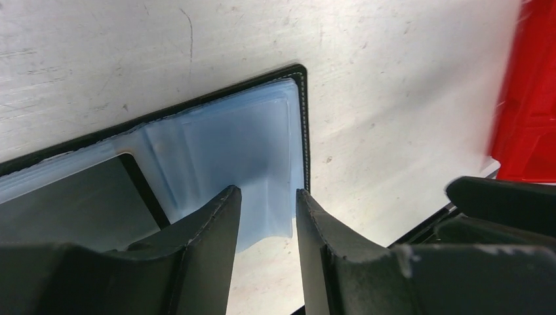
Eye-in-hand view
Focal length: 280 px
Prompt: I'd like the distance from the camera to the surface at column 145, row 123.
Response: 117 millimetres

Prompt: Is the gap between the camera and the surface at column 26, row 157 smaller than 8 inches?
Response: yes

